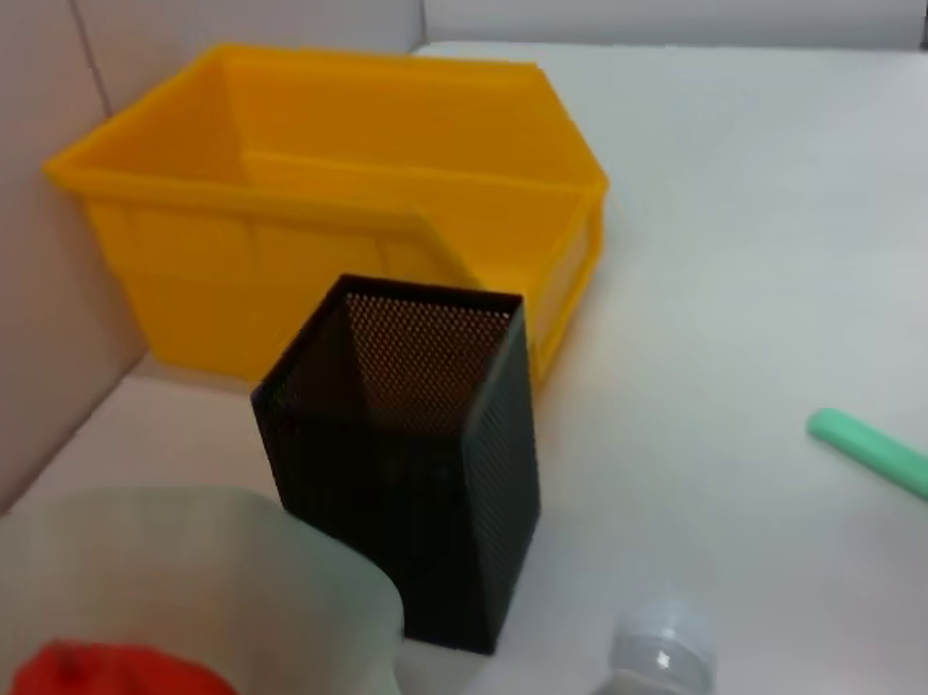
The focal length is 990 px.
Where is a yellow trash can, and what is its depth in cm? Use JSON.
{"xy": [271, 173], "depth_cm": 55.7}
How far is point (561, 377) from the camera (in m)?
0.48
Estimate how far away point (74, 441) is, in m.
0.47
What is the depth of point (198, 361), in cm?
50.1
